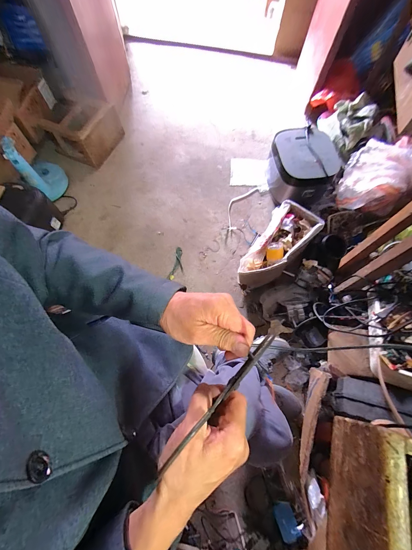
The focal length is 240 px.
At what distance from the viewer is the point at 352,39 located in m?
1.203

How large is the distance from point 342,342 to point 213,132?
129.8 cm

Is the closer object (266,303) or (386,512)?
(386,512)

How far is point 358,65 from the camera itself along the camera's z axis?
134.2 centimetres

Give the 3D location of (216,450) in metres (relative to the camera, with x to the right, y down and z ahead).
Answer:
(0.011, 0.171, 0.237)

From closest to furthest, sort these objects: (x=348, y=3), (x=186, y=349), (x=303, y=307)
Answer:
(x=186, y=349) < (x=303, y=307) < (x=348, y=3)

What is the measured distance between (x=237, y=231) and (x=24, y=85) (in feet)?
3.622

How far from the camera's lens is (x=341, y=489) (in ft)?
0.970

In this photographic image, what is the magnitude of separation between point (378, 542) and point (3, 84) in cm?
160.6

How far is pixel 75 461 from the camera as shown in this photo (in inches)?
8.73

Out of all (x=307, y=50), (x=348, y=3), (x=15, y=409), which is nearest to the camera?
(x=15, y=409)

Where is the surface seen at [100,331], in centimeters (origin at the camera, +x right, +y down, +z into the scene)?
(-16.8, 8.9, 38.5)

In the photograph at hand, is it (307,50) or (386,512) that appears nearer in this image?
(386,512)

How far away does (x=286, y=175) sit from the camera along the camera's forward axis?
1.112 metres

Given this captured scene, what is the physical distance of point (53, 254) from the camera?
323mm

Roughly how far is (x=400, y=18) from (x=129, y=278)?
6.152 ft

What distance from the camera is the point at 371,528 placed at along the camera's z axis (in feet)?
0.780

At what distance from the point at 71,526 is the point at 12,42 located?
1759 millimetres

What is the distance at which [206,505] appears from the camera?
76.8 centimetres

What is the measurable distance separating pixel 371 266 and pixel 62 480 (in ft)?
2.907

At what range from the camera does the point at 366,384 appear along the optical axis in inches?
26.54

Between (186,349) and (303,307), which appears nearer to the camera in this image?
(186,349)

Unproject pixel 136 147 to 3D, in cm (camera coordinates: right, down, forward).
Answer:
(-38.4, -70.1, 133.2)
